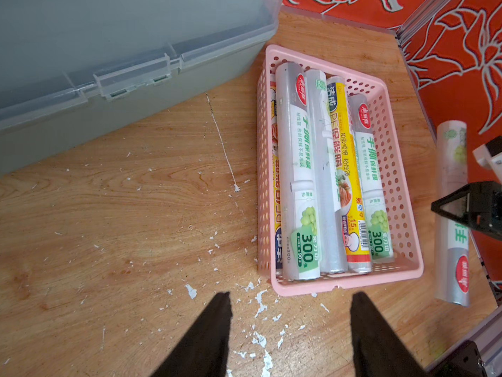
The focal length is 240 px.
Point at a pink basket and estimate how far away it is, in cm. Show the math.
Position in the image: (407, 267)
Endpoints: (315, 58), (343, 288)
Size in the image = √((343 - 315)² + (288 - 58)²) = 232 px
Real size ≈ 33.7 cm
Distance from the camera = focal length · real size / size in the image = 240 · 33.7 / 232 = 34.9 cm
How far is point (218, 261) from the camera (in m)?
0.328
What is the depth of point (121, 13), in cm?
19.6
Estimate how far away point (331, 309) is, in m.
0.377
